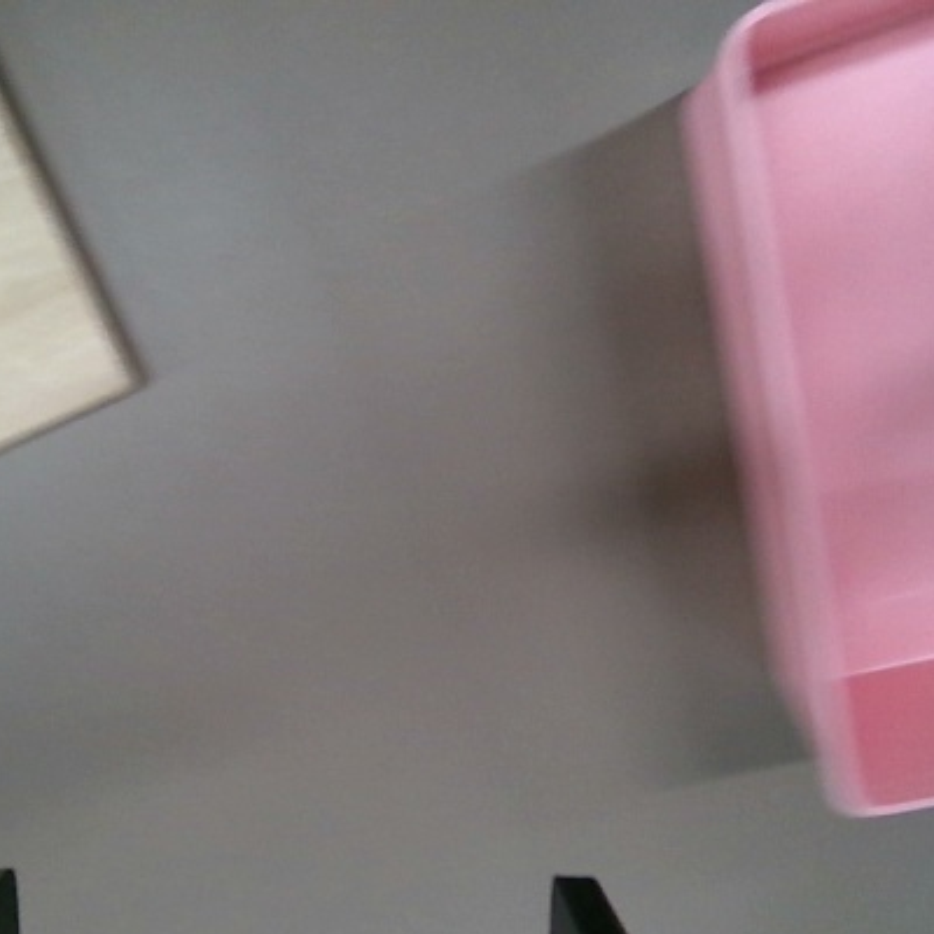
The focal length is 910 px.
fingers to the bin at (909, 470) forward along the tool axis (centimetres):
27.6
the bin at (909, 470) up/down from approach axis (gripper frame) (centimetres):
up by 7.3
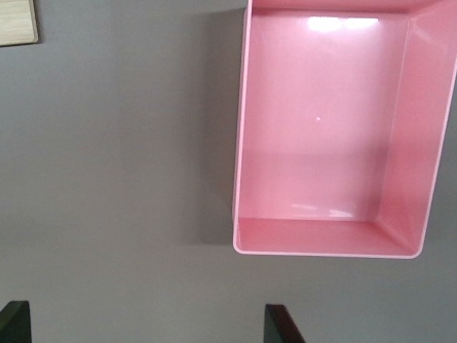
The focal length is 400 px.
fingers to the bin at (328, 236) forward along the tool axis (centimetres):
37.9
